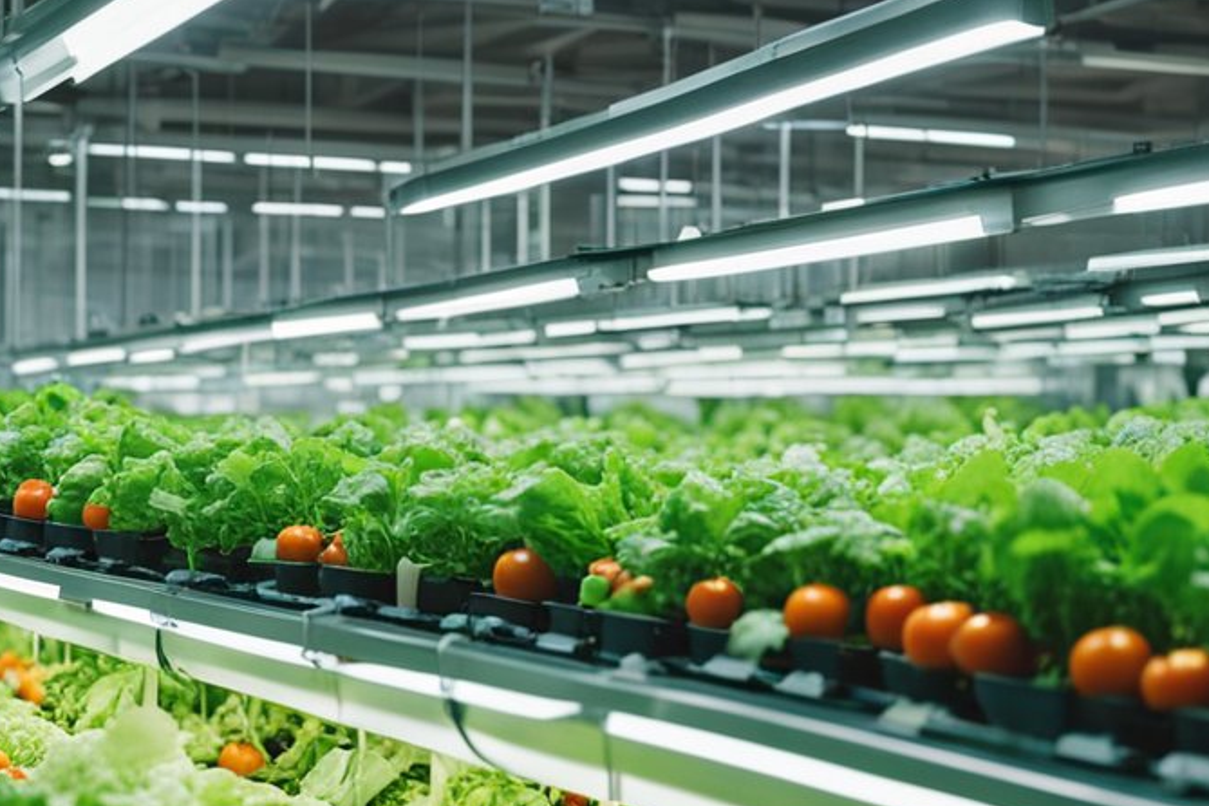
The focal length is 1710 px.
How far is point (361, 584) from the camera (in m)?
3.781
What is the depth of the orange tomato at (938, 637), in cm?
245.1
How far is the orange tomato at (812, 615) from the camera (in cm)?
268.8
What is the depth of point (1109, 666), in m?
2.217
